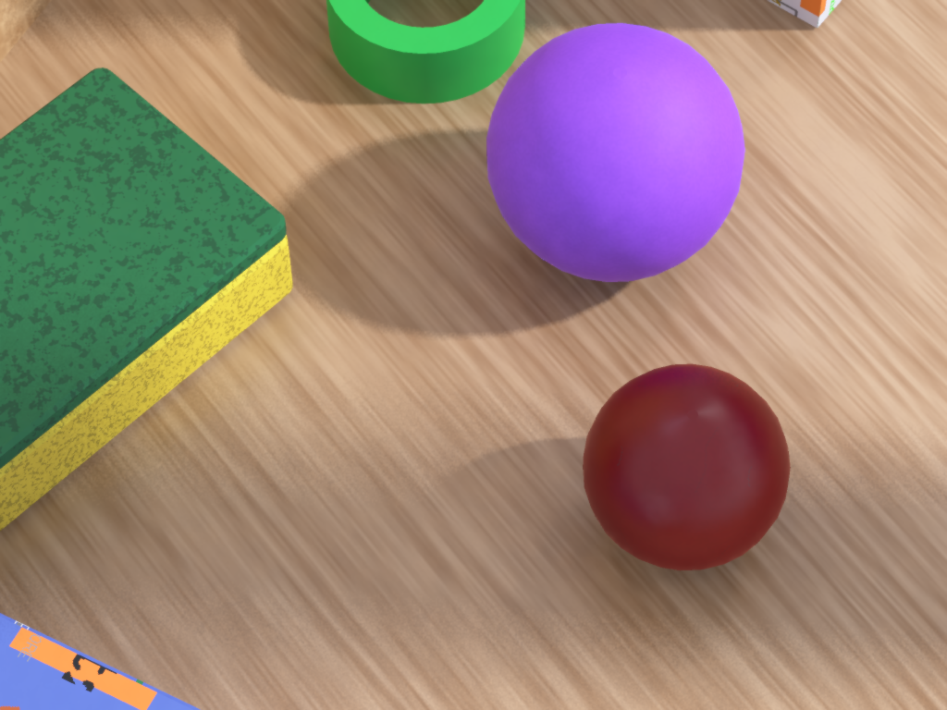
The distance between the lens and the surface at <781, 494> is 536 mm.
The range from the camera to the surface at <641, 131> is 551 mm.
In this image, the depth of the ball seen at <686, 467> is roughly 523 mm.
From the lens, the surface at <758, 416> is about 532 mm away.
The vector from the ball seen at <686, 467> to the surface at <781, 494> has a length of 25 mm.
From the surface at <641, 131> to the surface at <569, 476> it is 77 mm.
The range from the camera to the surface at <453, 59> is 609 mm.
